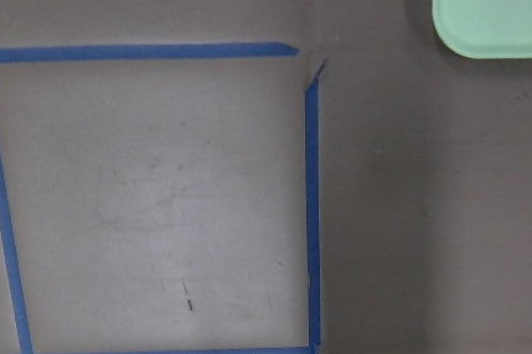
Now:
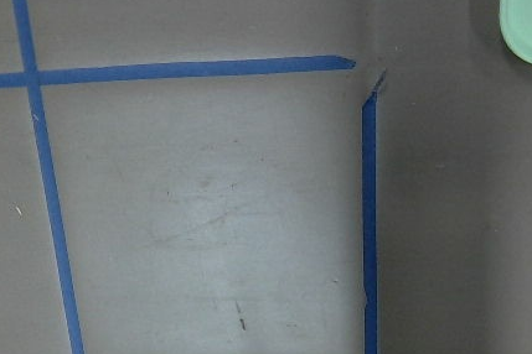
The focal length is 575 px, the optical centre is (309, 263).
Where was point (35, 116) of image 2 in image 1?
out of view
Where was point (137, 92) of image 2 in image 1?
[84, 73]
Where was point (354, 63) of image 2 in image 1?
[296, 50]
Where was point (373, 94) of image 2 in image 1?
[315, 81]
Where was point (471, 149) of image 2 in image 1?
[408, 135]
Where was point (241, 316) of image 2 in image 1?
[188, 297]
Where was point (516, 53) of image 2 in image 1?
[448, 46]
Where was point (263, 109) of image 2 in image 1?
[210, 93]
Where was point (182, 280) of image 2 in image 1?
[130, 261]
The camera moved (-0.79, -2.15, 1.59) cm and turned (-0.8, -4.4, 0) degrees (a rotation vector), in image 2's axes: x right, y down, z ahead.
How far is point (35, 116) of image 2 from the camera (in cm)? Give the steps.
Match in image 1: out of view, so can't triangulate
Estimated depth ≈ 42.1 cm
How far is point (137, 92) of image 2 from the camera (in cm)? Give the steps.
Match in image 1: (84, 73)
Lens distortion: small
With the camera's turn undone = (84, 73) rotated by (0.8, 4.4, 0) degrees = (133, 69)
Parallax in y = 69 − 92 = -23 px
Pixels from centre = 69 − 263 = -194 px
Depth = (focal length × move down − pixels from centre × move ahead) ÷ parallax = (575 × (-2.15) − (-194) × 1.59) ÷ (-23) = (-1236.25 − (-308.46)) ÷ (-23) = -927.79 ÷ (-23) = 40.3 cm
